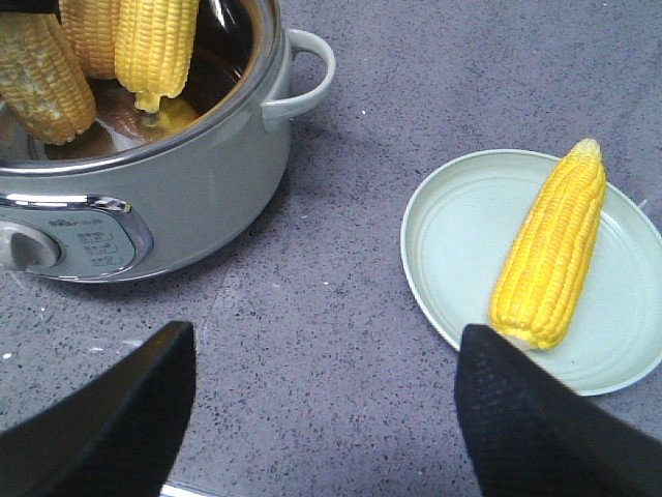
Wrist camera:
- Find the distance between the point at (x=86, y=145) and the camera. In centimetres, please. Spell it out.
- Thirty-eight centimetres.
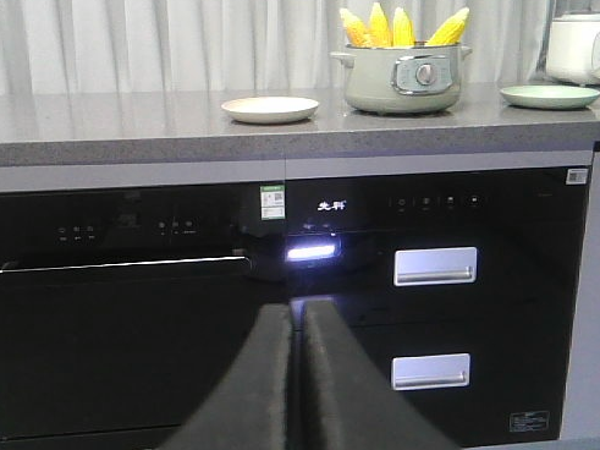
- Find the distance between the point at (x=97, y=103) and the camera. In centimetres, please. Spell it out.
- One hundred forty-four centimetres.
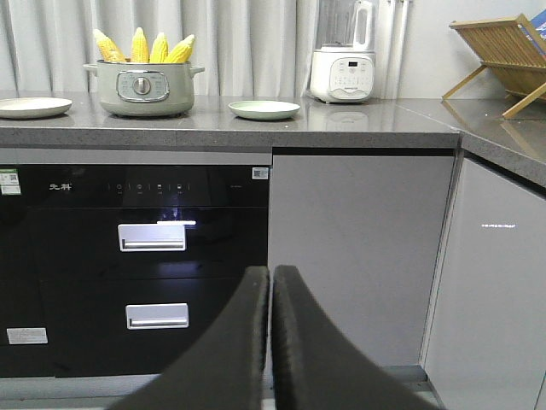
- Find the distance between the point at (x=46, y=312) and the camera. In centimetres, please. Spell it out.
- One hundred twelve centimetres.
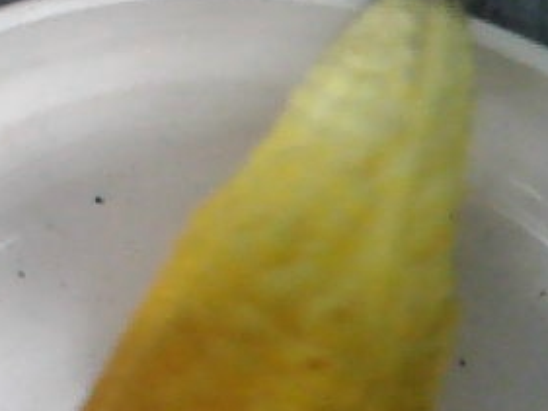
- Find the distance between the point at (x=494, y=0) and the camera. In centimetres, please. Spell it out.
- Fifteen centimetres.
